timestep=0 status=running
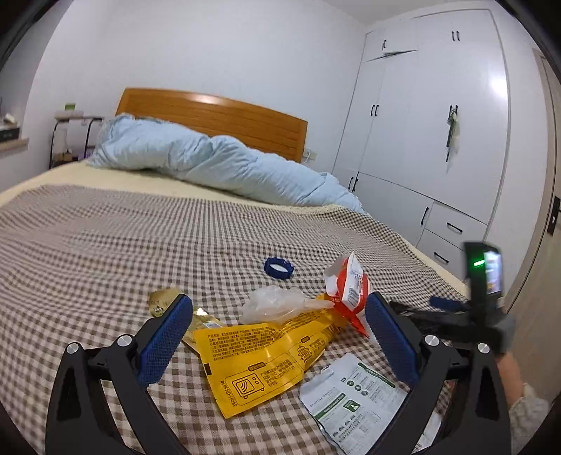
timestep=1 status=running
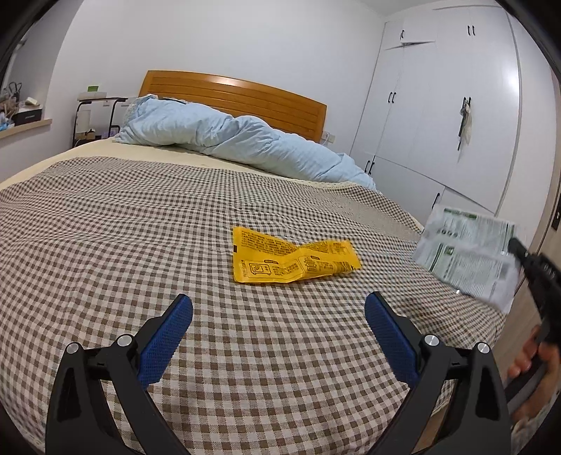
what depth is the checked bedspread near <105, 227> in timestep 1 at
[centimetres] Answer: 25.6 centimetres.
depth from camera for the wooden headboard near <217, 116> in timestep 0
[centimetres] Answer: Close to 160.4 centimetres.
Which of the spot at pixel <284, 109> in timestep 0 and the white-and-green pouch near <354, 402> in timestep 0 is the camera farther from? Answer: The spot at pixel <284, 109> in timestep 0, it's more distant.
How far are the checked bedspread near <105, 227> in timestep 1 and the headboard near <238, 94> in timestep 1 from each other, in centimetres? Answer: Roughly 183.4 centimetres.
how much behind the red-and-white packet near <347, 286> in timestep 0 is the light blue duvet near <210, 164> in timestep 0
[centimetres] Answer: It's 54.3 centimetres deeper.
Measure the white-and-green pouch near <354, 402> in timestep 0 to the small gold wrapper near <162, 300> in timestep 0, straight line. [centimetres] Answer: That's roughly 24.6 centimetres.
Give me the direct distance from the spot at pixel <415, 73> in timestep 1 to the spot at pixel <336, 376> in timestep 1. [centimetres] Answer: Close to 221.3 centimetres.
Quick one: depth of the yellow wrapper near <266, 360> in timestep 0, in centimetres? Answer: About 18.5 centimetres.
